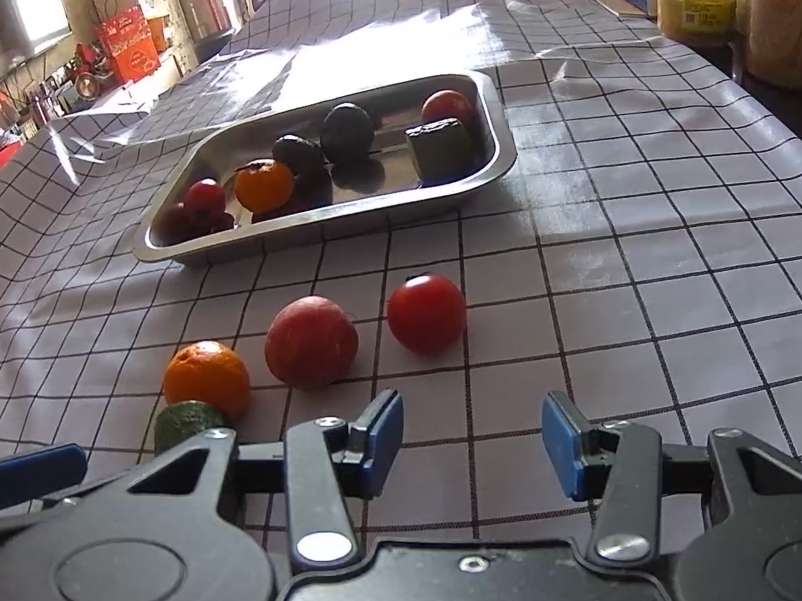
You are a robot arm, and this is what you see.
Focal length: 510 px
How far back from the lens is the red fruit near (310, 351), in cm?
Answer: 20 cm
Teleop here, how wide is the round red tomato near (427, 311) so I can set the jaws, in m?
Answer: 0.03 m
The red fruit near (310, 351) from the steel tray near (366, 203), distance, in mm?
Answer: 92 mm
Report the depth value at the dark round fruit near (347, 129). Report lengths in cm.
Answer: 35 cm
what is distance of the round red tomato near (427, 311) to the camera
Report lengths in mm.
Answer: 208 mm
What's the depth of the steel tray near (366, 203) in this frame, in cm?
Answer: 26 cm
